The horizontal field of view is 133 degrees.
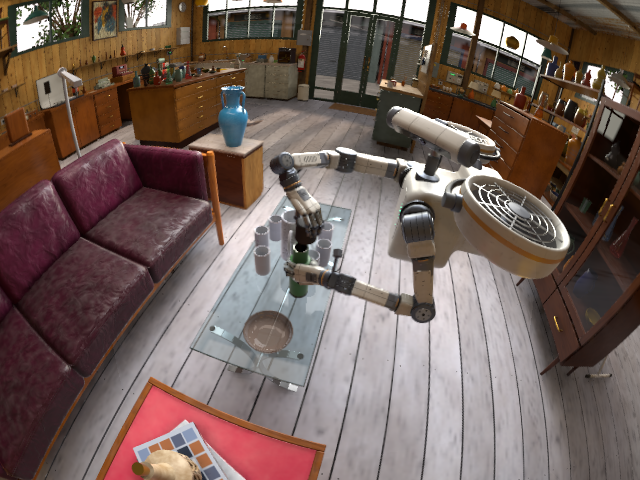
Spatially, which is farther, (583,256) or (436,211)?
(583,256)

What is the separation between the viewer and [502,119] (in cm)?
210.2

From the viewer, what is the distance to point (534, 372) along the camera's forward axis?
3.950ft

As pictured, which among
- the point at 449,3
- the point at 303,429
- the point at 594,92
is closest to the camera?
the point at 303,429

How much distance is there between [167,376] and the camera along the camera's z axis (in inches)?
42.33

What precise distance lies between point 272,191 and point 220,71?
8.510ft

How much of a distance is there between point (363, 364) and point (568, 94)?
22.707 ft

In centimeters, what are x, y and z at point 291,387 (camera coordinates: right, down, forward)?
(-13.0, 67.4, 113.2)

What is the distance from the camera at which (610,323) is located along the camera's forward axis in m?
0.760

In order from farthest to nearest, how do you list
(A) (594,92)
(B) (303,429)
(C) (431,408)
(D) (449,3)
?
(D) (449,3)
(A) (594,92)
(C) (431,408)
(B) (303,429)

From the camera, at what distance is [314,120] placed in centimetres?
441.5

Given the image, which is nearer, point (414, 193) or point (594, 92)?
point (414, 193)

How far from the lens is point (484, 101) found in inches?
192.37

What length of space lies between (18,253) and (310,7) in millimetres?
6389

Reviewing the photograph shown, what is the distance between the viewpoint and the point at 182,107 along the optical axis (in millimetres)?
2769

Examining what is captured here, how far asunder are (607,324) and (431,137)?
4.292 ft

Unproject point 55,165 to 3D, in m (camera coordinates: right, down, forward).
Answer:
(-2.480, -0.698, 1.668)

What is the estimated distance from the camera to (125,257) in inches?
42.84

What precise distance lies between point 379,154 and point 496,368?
2897mm

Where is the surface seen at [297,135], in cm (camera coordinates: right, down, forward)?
(-31.8, -147.7, 370.2)

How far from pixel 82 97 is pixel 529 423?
603.2 cm

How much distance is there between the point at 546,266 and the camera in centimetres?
39.9
